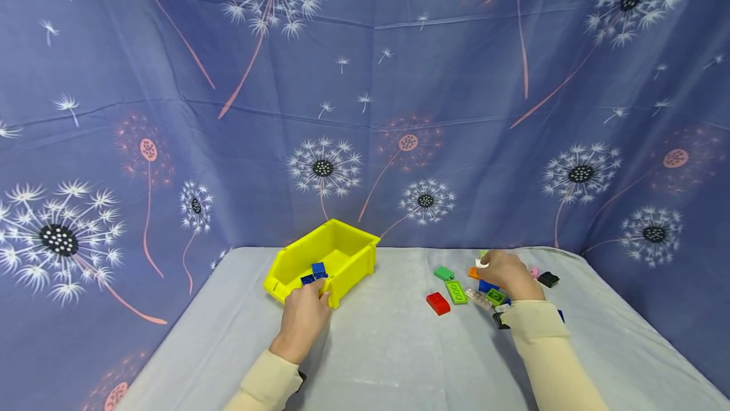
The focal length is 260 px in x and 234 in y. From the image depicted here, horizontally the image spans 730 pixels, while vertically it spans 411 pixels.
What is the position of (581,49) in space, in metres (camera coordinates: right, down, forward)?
(0.425, -0.330, 0.503)

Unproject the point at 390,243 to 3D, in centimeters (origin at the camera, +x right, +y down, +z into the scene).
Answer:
(9.6, 12.2, 78.3)

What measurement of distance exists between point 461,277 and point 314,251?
1.276 feet

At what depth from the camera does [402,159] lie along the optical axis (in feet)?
2.034

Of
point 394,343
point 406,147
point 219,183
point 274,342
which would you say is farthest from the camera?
point 219,183

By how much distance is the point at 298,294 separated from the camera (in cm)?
46.7

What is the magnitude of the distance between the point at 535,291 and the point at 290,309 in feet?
1.365

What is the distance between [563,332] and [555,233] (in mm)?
454

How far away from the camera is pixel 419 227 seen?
2.445 feet

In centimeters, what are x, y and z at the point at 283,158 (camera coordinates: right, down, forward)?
(-17.6, -12.4, 62.3)

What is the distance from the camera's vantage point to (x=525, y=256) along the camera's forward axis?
2.477 ft

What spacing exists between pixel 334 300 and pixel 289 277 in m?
0.133

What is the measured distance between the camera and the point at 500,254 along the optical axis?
531 mm

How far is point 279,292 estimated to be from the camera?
23.67 inches

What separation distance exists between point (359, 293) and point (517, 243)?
1.636 feet

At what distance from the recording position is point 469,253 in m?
0.765

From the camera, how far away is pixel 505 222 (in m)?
0.739

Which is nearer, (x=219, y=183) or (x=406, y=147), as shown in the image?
(x=406, y=147)

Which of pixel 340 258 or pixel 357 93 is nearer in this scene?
pixel 357 93

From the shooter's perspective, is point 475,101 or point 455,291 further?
point 455,291

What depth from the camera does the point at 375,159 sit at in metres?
0.620

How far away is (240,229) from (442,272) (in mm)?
578

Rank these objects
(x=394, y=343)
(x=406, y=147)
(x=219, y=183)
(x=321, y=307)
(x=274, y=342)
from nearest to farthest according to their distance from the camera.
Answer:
(x=274, y=342), (x=321, y=307), (x=394, y=343), (x=406, y=147), (x=219, y=183)
